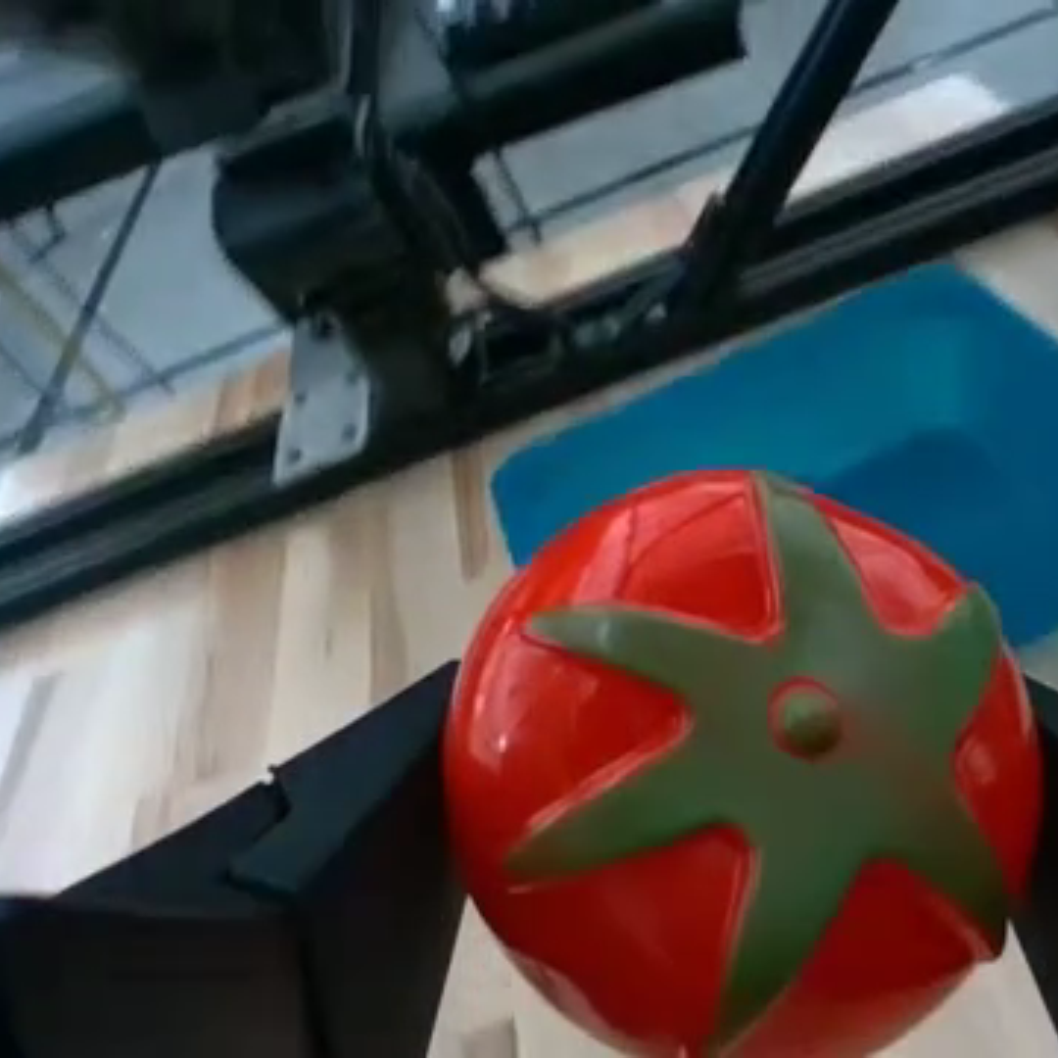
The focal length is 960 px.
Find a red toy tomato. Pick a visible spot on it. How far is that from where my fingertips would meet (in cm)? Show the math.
Where the fingertips would meet: pixel (722, 704), depth ≈ 11.0 cm
Red toy tomato: pixel (739, 739), depth ≈ 7.8 cm
Ahead = object depth − fingertip depth = 7.8 − 11.0 = -3.2 cm
Right of the fingertips ≈ -0.2 cm
Down from the fingertips ≈ -0.3 cm
Distance = √(ahead² + right² + down²) = √((-3.2)² + (-0.2)² + (-0.3)²) = 3.2 cm
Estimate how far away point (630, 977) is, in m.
0.08
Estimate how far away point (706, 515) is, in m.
0.09
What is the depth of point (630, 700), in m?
0.08
